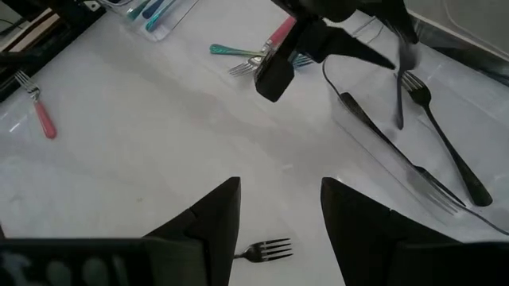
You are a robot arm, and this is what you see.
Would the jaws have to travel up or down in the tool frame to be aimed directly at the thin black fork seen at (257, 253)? Move the gripper down.
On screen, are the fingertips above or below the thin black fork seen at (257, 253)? The fingertips appear above the thin black fork seen at (257, 253) in the picture.
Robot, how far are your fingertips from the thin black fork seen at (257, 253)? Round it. 0.27 meters in a straight line.
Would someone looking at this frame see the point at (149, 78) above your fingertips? Yes.
